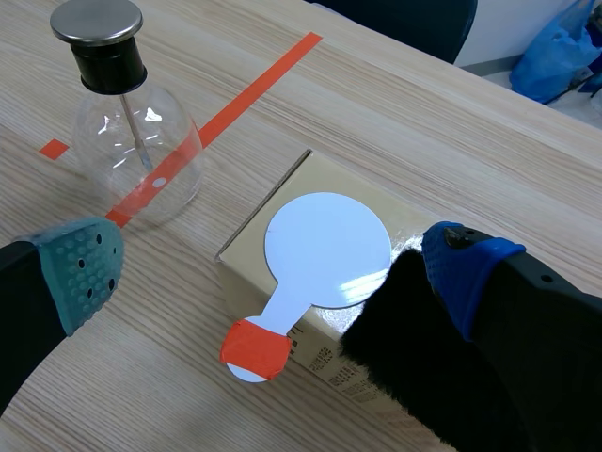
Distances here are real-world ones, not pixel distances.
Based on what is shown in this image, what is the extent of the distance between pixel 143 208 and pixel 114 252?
212 mm

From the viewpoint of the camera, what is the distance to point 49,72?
1.308ft

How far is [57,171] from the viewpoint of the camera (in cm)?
33.4

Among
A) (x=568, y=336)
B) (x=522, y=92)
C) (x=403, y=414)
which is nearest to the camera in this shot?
(x=568, y=336)

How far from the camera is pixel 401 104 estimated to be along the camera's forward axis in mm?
430

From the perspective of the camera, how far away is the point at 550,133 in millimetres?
434

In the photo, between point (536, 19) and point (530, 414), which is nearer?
point (530, 414)

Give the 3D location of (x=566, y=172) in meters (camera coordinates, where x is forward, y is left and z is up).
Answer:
(0.403, -0.288, 0.056)

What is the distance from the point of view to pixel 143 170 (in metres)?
0.266

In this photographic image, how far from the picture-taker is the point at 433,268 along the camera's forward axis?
11.2 centimetres

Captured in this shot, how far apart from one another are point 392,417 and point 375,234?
11.3 cm

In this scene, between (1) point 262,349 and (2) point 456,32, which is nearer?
(1) point 262,349

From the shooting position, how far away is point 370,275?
19.5cm

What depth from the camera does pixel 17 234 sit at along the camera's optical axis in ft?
0.980

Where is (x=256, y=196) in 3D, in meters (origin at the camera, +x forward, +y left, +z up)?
(0.343, 0.047, 0.025)

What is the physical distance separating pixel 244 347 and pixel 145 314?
14.1 centimetres

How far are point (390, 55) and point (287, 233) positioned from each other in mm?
376

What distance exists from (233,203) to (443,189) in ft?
0.682

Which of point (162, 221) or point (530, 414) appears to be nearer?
point (530, 414)

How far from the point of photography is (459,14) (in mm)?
486

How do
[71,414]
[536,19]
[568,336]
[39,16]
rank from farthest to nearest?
[536,19] > [39,16] > [71,414] > [568,336]

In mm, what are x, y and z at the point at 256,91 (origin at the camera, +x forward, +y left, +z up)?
(415, 57, 149)

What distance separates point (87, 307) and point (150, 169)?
0.191 m
